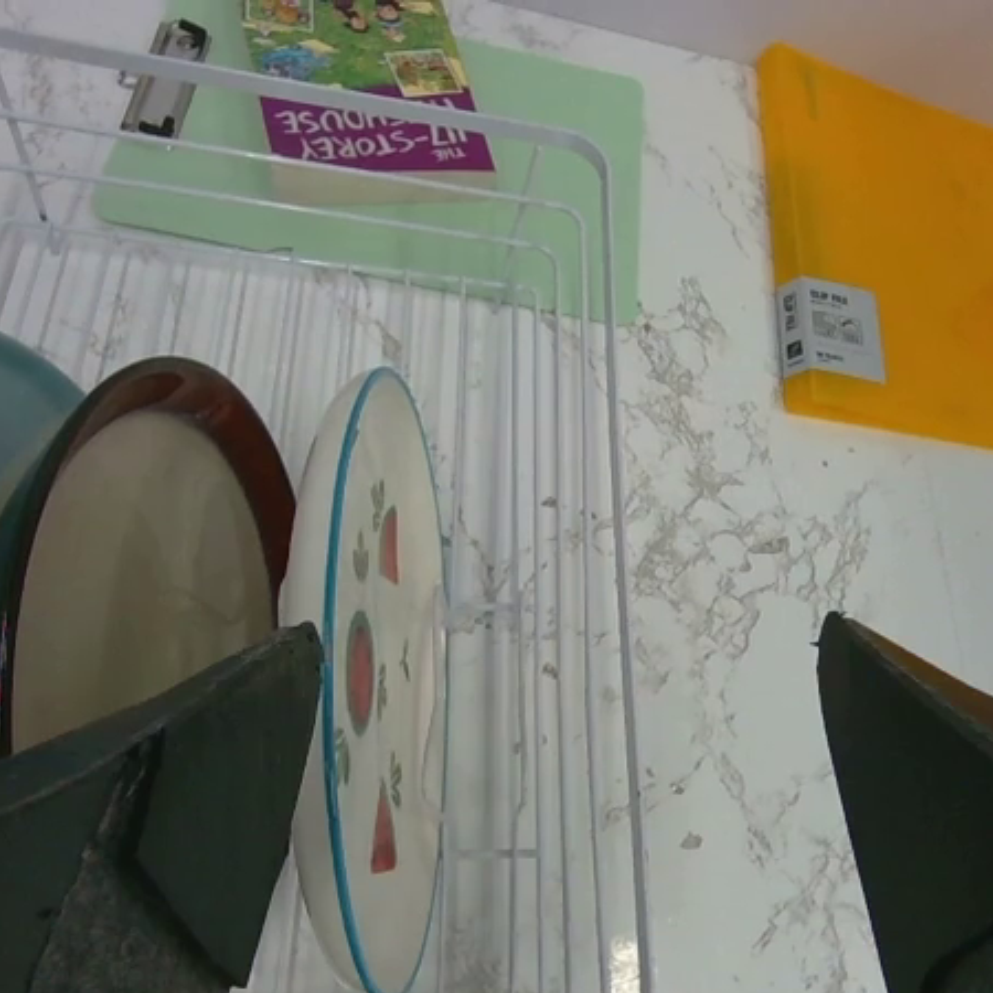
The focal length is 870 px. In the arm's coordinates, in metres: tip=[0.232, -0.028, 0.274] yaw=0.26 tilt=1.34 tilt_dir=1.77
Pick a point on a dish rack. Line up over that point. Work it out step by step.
Dish rack: pixel (535, 969)
Where the gripper would land: (429, 825)
Gap right in the image ~ 0.051 m
Gap up in the image ~ -0.057 m
Image right, in the arm's axes = (cos(yaw), sin(yaw)) = (cos(0.26), sin(0.26)) = (0.966, 0.257)
Image up, in the arm's axes = (-sin(yaw), cos(yaw)) = (-0.257, 0.966)
Move = gap right * image right + gap up * image up = 0.051 * (0.966, 0.257) + (-0.057) * (-0.257, 0.966) = (0.064, -0.042) m
Target = tip + move = (0.232, -0.028) + (0.064, -0.042) = (0.296, -0.070) m
Distance to move = sqrt(0.064**2 + (-0.042)**2) = 0.077 m
Lined up to begin with (within 0.02 m)? 0.077 >= 0.02, so no
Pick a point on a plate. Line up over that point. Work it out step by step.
Plate: pixel (148, 528)
Where the gripper would land: (429, 825)
Gap right in the image ~ -0.110 m
Gap up in the image ~ 0.081 m
Image right, in the arm's axes = (cos(yaw), sin(yaw)) = (cos(0.26), sin(0.26)) = (0.966, 0.257)
Image up, in the arm's axes = (-sin(yaw), cos(yaw)) = (-0.257, 0.966)
Move = gap right * image right + gap up * image up = -0.110 * (0.966, 0.257) + 0.081 * (-0.257, 0.966) = (-0.127, 0.050) m
Target = tip + move = (0.232, -0.028) + (-0.127, 0.050) = (0.105, 0.022) m
Distance to move = sqrt((-0.127)**2 + 0.050**2) = 0.136 m
Lined up to begin with (within 0.02 m)? 0.136 >= 0.02, so no
